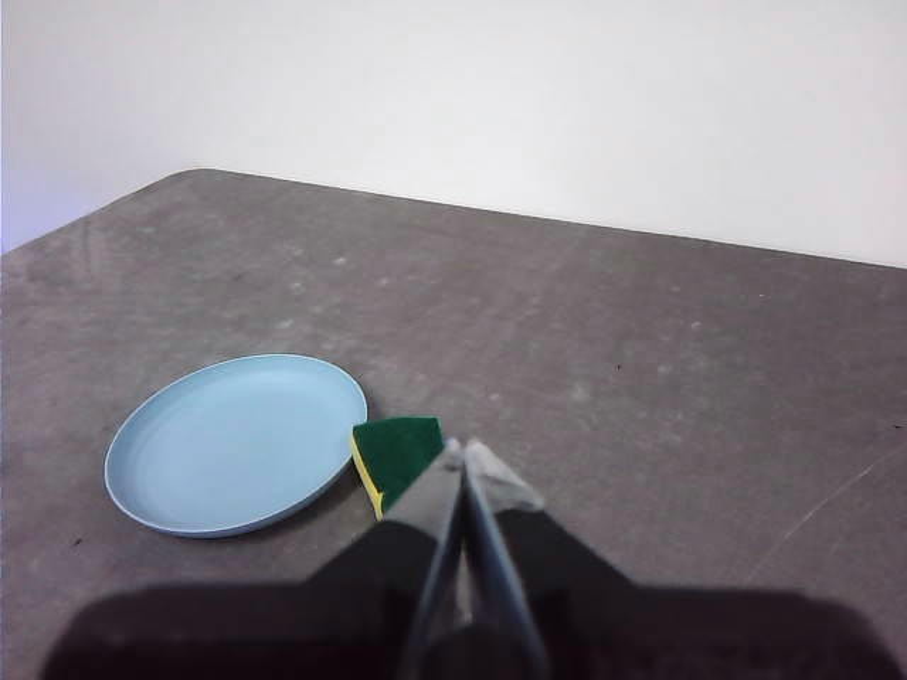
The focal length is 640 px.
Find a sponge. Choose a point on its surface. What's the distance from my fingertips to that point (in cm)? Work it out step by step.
Where the fingertips would meet: pixel (464, 461), depth ≈ 13.4 cm
Sponge: pixel (398, 454), depth ≈ 45.0 cm
Forward = object depth - fingertip depth = 45.0 - 13.4 = 31.6 cm
Right of the fingertips ≈ -4.6 cm
Down from the fingertips ≈ 5.6 cm
Distance = √(forward² + right² + down²) = √(31.6² + (-4.6)² + 5.6²) = 32.4 cm
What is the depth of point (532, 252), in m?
0.77
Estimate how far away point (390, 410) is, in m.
0.55
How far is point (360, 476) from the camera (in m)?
0.46
